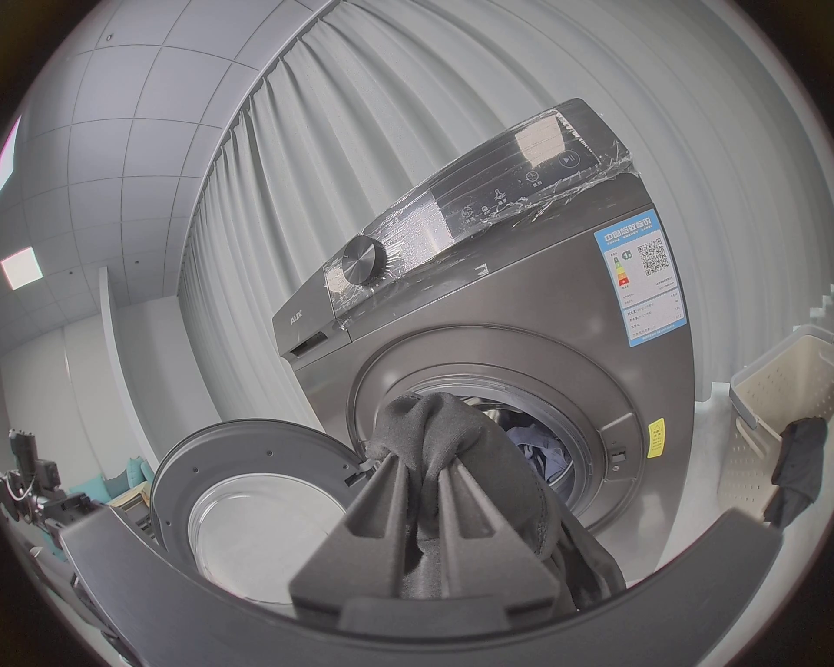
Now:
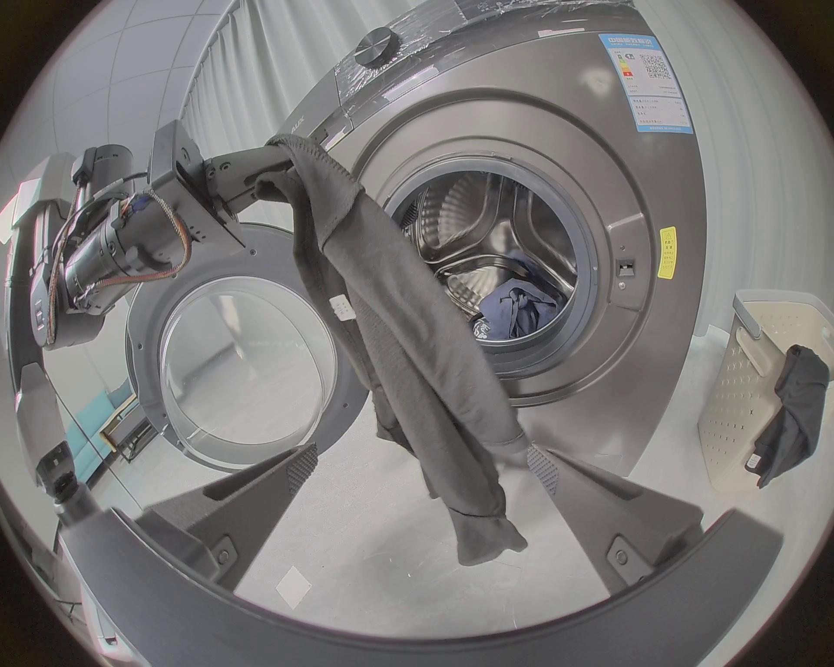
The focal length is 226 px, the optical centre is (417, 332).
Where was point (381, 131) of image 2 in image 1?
[376, 350]
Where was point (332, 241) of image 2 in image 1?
moved
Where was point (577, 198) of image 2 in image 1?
[567, 412]
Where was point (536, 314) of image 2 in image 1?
[543, 459]
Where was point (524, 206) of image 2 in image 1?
hidden
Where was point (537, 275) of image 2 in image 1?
hidden
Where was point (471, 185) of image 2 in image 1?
hidden
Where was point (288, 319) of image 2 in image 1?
[307, 509]
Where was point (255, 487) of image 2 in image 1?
on the gripper
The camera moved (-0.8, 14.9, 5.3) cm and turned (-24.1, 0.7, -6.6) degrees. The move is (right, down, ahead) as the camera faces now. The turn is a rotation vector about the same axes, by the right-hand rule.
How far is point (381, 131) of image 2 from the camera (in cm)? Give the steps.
Match in image 1: (376, 350)
Lens distortion: too large to triangulate
Estimated depth ≈ 22.6 cm
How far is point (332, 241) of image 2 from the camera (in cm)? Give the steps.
Match in image 1: it moved, so can't triangulate
Estimated depth ≈ 11.6 cm
